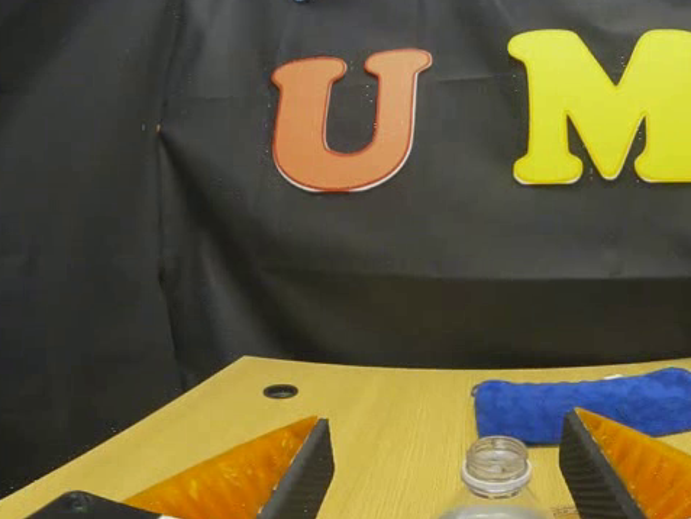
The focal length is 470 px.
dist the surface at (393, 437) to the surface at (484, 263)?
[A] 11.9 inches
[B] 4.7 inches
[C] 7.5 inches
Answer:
A
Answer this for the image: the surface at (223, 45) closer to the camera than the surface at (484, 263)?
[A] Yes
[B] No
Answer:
B
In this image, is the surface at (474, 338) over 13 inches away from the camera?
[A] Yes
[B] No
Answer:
A
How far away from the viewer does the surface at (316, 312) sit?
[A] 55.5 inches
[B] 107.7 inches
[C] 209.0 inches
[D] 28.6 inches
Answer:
D
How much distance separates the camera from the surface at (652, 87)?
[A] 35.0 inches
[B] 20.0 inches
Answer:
B
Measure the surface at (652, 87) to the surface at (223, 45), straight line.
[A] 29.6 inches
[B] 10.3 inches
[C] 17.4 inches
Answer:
A
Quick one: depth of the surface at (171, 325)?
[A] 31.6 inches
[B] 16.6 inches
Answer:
A
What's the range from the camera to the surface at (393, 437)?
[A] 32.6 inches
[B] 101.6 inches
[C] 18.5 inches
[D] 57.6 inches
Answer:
C
